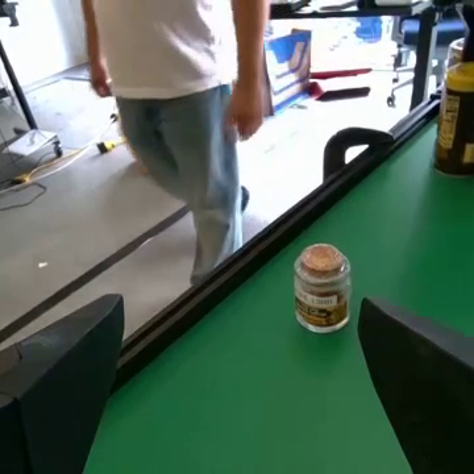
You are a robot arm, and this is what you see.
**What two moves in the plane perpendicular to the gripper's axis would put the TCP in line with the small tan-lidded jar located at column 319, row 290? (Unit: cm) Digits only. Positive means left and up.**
[-7, -8]

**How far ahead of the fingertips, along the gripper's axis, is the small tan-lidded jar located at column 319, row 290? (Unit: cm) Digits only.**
18

